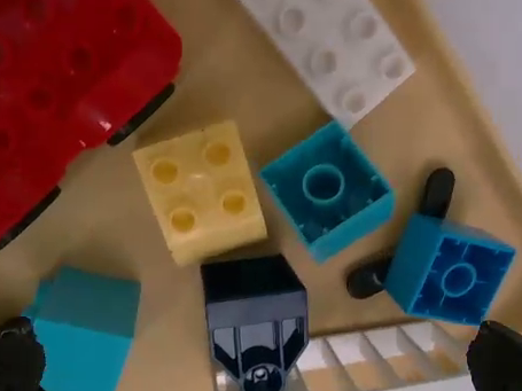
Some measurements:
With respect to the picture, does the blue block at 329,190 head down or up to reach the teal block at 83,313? down
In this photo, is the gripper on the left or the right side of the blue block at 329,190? left
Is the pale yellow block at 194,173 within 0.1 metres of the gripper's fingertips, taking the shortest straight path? Yes
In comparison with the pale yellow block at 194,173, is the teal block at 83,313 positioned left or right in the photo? left
